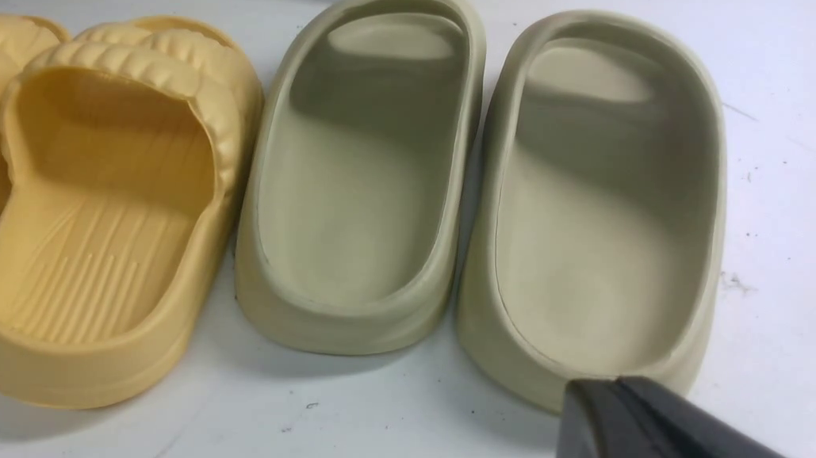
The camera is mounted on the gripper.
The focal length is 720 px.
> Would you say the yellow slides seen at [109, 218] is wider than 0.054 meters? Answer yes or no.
yes
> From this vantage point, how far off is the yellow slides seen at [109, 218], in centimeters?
30.7 centimeters
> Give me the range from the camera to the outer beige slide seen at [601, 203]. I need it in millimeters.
304 millimeters
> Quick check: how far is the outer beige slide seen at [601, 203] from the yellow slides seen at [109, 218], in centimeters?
20.9 centimeters
